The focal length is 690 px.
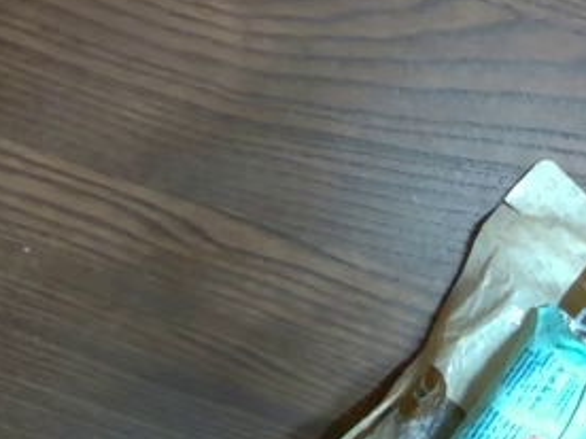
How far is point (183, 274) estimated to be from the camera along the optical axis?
0.302 m

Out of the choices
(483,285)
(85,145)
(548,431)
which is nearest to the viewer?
(548,431)

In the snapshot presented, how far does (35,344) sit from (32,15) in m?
0.141

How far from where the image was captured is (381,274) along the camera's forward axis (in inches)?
11.73

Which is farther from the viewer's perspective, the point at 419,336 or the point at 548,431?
the point at 419,336

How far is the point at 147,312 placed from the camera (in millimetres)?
303

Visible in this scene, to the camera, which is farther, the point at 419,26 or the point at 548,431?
the point at 419,26

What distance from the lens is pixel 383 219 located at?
0.978ft

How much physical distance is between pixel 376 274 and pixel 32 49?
6.93 inches

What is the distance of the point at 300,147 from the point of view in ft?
0.985

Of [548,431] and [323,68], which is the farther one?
[323,68]

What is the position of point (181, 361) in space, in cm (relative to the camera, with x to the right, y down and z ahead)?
(-4.8, 6.2, 30.2)

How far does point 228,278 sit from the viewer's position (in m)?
0.301

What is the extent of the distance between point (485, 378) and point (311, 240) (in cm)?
9.3

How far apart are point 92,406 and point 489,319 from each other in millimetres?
175

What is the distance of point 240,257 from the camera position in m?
0.301

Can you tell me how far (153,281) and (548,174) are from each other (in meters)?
0.177

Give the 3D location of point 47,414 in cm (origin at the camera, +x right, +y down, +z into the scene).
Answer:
(-10.8, 8.6, 30.5)

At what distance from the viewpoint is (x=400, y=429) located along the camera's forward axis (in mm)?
273

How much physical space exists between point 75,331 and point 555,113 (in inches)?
9.01

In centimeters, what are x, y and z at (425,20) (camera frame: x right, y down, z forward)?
(5.7, -8.5, 29.8)

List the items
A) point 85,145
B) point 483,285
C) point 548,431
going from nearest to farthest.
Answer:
point 548,431, point 483,285, point 85,145

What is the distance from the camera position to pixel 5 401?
30.6 centimetres
